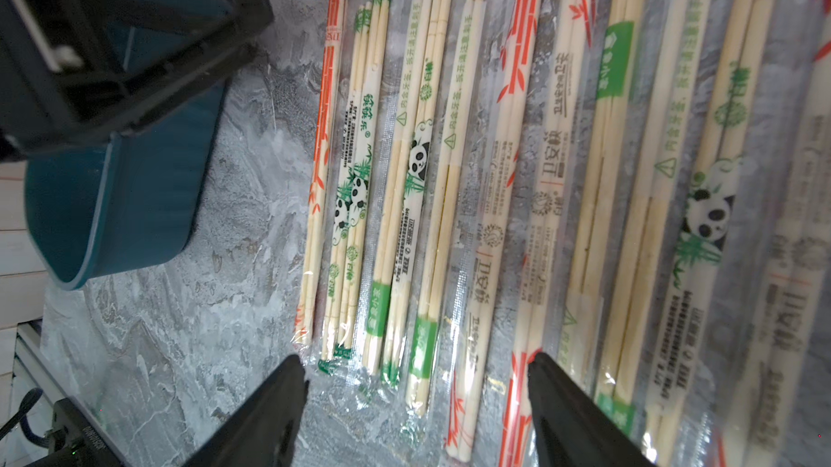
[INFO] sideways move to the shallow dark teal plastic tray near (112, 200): Left: 7.9 inches
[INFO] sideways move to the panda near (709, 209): Right: 3.9 inches
